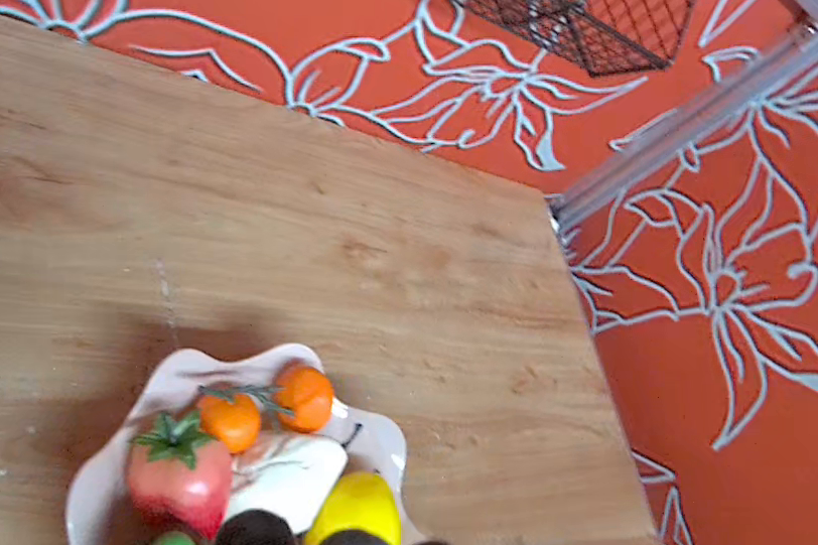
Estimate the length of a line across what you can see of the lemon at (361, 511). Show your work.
True size ≈ 5.6 cm
Edge pixels: (318, 515), (398, 508)
Size in pixels = √((398 − 318)² + (515 − 508)²) = 80 px
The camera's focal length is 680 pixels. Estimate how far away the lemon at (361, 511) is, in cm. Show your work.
Depth = focal length × true size ÷ size in pixels = 680 × 5.6 ÷ 80 = 47.6 cm
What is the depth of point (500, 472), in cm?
66.8
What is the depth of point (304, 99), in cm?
70.5
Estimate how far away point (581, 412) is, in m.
0.80
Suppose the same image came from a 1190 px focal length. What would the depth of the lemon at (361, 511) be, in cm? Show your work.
Depth = focal length × true size ÷ size in pixels = 1190 × 5.6 ÷ 80 = 83.3 cm
